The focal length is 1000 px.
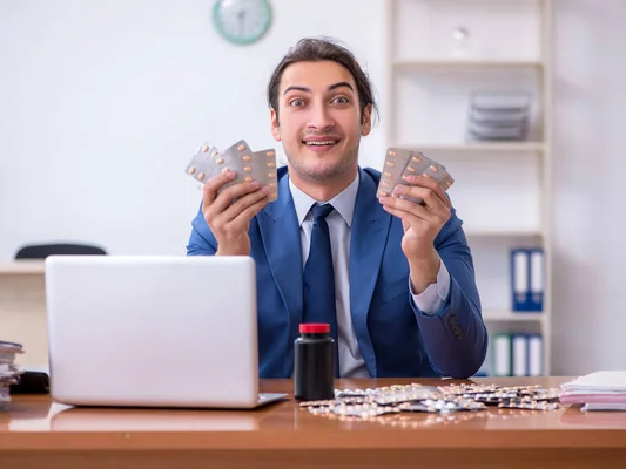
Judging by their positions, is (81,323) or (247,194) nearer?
(81,323)

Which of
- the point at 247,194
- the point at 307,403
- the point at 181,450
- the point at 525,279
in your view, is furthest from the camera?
the point at 525,279

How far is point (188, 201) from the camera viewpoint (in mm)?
4951

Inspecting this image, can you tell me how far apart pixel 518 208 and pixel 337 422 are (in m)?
3.76

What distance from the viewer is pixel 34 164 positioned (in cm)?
494

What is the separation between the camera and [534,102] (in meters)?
4.85

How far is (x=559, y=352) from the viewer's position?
488cm

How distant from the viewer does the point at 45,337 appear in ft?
11.9

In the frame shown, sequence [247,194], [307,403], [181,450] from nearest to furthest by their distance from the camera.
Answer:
1. [181,450]
2. [307,403]
3. [247,194]

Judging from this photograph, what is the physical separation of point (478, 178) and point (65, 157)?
2037 mm

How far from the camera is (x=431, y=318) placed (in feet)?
5.99

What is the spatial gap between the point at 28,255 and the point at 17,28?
4.84 ft

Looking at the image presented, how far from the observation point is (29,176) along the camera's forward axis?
16.2 feet

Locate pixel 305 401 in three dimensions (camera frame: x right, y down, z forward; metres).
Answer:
(-0.01, 0.24, 1.45)

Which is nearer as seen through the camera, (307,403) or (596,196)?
(307,403)

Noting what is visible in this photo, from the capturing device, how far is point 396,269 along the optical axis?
6.71 ft

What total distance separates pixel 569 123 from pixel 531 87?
25cm

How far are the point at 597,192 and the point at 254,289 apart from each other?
3.85 metres

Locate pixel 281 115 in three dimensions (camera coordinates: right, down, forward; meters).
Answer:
(-0.07, -0.26, 2.21)

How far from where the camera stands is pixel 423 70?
190 inches

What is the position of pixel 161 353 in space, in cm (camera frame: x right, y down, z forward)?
(-20, 16, 134)

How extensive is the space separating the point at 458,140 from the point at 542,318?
95 cm

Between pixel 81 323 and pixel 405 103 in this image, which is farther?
pixel 405 103
